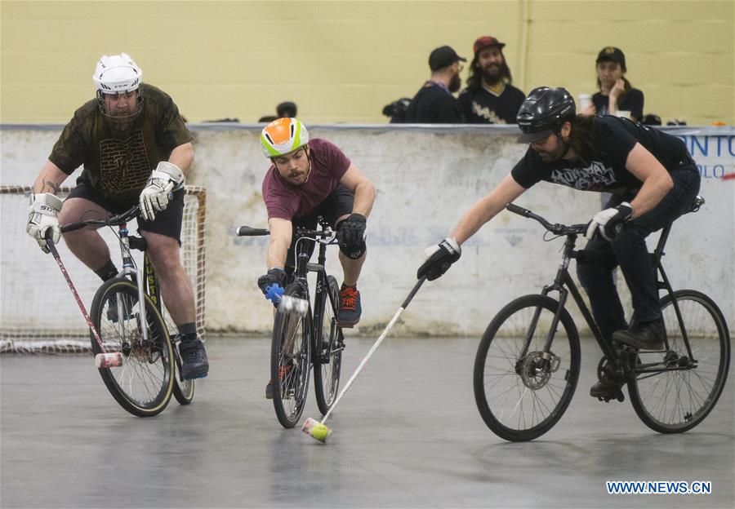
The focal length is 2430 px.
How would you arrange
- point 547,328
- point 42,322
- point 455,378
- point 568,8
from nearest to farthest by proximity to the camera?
1. point 547,328
2. point 455,378
3. point 42,322
4. point 568,8

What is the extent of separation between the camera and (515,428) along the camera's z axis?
11219mm

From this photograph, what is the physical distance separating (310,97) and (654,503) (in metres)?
15.1

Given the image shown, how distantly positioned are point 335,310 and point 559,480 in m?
3.22

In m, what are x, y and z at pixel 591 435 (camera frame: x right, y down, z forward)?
(1.06, 0.86, 11.52)

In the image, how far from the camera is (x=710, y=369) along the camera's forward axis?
12.3 meters

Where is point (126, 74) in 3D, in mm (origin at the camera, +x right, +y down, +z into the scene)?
(-1212, -908, 12242)

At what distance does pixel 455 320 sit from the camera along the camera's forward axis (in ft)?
61.7

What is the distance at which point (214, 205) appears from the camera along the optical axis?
61.6 feet

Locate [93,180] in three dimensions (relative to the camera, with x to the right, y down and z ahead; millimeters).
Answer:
(-1452, -392, 12875)

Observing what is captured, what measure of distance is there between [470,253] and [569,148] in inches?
297

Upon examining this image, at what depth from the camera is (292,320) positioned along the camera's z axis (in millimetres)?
11414

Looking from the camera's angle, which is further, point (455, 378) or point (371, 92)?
point (371, 92)

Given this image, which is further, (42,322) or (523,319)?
(42,322)

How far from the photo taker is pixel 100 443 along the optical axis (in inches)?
440

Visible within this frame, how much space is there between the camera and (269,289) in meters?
11.0

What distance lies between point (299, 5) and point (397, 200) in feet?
17.7

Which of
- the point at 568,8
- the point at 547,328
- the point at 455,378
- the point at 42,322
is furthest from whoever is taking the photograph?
the point at 568,8

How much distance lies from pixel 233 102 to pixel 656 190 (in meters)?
13.4

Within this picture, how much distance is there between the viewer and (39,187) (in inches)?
500

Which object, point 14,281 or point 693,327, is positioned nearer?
point 693,327

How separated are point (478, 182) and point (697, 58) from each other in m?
5.61

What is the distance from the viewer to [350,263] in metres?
12.9
